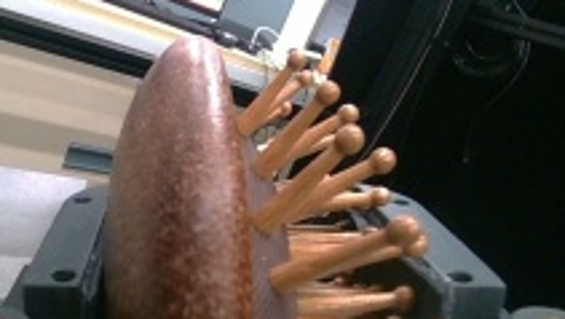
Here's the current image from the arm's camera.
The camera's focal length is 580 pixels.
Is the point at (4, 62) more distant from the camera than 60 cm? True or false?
True.
